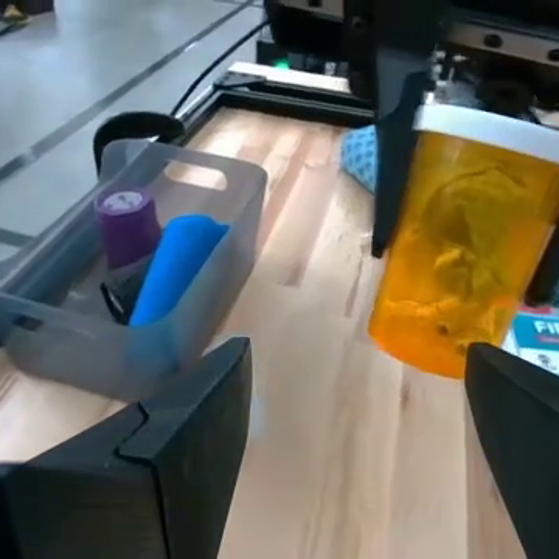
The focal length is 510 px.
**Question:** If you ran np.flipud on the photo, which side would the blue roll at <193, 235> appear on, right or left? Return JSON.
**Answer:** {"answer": "left"}

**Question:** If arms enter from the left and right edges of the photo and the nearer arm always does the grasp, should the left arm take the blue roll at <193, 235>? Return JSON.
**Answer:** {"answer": "yes"}

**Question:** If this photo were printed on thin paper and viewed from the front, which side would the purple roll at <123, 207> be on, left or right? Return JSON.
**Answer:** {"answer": "left"}

